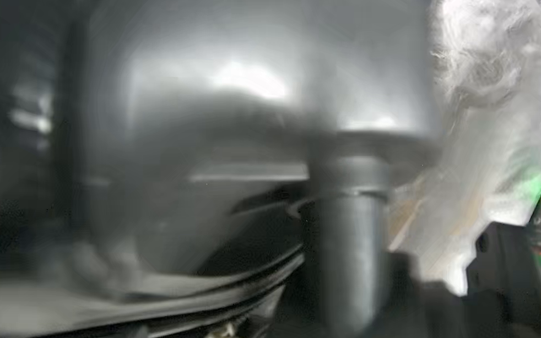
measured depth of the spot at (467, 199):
32.4 centimetres
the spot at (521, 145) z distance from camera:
36.4 centimetres
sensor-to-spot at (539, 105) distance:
38.8 centimetres
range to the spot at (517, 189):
34.3 centimetres
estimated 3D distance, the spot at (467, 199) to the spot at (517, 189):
6.9 centimetres
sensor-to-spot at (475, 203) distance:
32.5 centimetres
